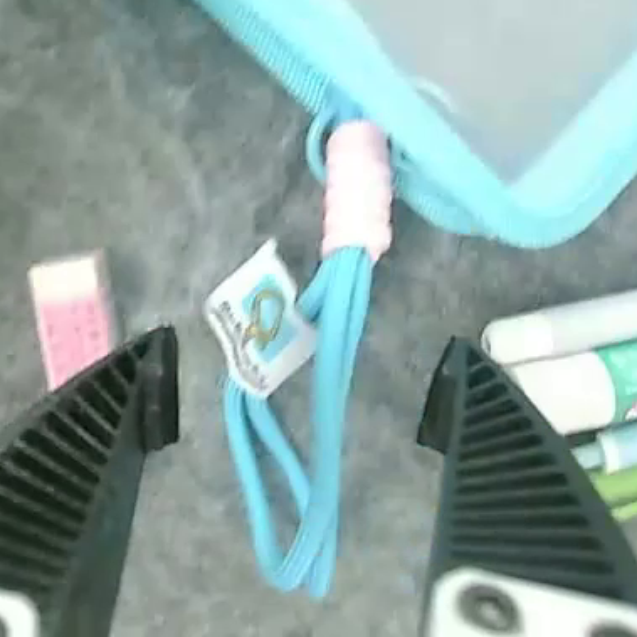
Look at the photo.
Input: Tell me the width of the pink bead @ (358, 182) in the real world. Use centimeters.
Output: 1.6
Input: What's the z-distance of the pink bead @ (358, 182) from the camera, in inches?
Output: 6.9
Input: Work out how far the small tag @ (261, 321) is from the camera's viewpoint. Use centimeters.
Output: 19.3
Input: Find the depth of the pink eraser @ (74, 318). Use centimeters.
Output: 17.7
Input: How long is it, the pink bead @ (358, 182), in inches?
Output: 1.2
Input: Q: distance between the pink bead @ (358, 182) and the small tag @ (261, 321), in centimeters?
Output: 4.5
